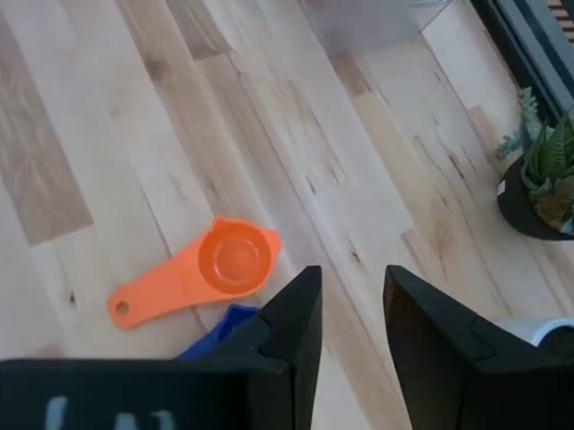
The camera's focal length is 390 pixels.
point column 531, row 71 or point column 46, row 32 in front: point column 46, row 32
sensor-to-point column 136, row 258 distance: 32 centimetres
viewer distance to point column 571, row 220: 32 centimetres
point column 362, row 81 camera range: 41 centimetres
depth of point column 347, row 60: 41 centimetres
